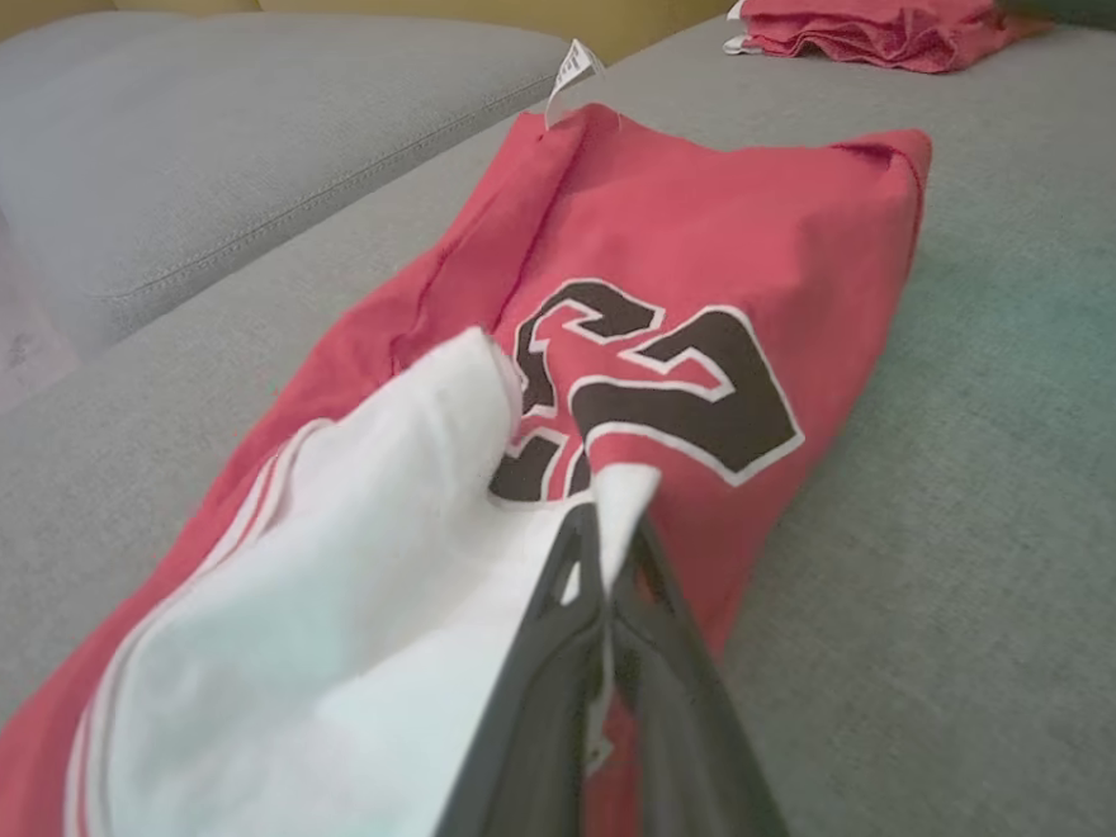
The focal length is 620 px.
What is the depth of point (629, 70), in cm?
42.2
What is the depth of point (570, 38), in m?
0.684
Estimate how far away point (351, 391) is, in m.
0.179
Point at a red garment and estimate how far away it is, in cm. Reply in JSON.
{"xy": [898, 29], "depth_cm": 32.9}
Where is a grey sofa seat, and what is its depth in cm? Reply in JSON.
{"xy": [199, 131], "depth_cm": 55.1}
